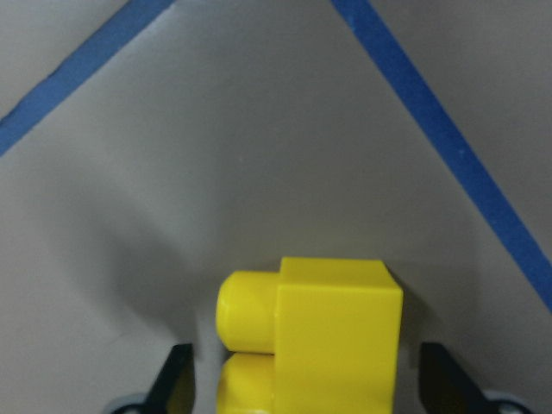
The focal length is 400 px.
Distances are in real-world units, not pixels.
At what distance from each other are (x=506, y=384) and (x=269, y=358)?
0.10 meters

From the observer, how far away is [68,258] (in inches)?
6.03

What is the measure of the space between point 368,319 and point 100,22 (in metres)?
0.13

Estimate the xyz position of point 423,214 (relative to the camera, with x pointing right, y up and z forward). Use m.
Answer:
(0.053, -0.002, 0.146)

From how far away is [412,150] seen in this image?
0.14 meters

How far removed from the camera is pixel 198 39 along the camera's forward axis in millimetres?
138

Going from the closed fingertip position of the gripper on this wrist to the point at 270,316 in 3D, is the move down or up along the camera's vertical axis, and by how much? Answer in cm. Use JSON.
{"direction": "up", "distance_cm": 2.3}

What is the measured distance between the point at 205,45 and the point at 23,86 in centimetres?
6.7

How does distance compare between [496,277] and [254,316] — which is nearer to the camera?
[254,316]

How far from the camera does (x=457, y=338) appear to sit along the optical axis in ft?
0.50

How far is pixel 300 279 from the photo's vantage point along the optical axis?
0.415ft

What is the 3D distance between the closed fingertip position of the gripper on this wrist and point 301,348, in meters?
0.04

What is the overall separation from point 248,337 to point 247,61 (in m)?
0.09

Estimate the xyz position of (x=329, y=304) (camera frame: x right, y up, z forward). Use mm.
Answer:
(15, -29, 121)

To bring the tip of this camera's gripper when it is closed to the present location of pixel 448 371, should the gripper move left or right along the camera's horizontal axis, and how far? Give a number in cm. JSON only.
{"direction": "right", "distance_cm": 3.9}

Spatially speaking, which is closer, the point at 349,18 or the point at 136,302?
the point at 349,18

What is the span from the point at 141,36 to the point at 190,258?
8.1 cm

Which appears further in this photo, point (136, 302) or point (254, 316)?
point (136, 302)

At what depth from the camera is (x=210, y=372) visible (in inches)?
6.17

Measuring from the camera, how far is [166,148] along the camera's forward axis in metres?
0.14

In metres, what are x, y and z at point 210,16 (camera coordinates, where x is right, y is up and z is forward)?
(-0.023, 0.066, 0.137)

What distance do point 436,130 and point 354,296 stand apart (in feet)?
0.22

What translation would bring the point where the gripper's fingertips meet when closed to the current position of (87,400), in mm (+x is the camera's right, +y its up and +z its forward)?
(-91, -21, 3)

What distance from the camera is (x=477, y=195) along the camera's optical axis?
144 millimetres

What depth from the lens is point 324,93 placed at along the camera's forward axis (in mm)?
139
